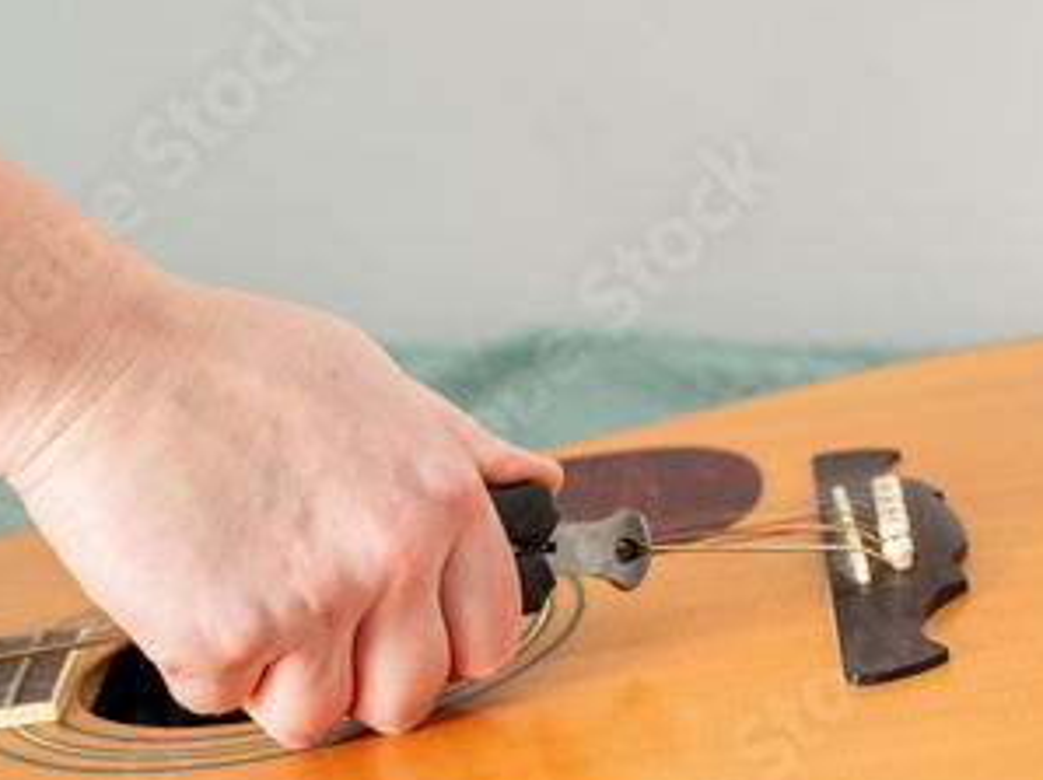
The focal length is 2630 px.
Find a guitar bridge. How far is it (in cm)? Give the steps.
Location: (887, 564)
Opposite edges: (873, 452), (901, 676)
Span in pixels = sqrt((901 - 873)**2 + (676 - 452)**2) = 226 px
Real span ~ 8.3 cm
Depth = focal length * real span / span in pixels = 2630 * 8.3 / 226 = 96.6 cm
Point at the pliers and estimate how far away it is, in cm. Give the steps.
Location: (568, 543)
Opposite edges: (498, 515), (649, 561)
Span in pixels = sqrt((649 - 498)**2 + (561 - 515)**2) = 158 px
Real span ~ 5.7 cm
Depth = focal length * real span / span in pixels = 2630 * 5.7 / 158 = 94.9 cm
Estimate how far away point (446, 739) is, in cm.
90.4
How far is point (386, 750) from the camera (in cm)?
90.2
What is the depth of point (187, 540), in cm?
83.7
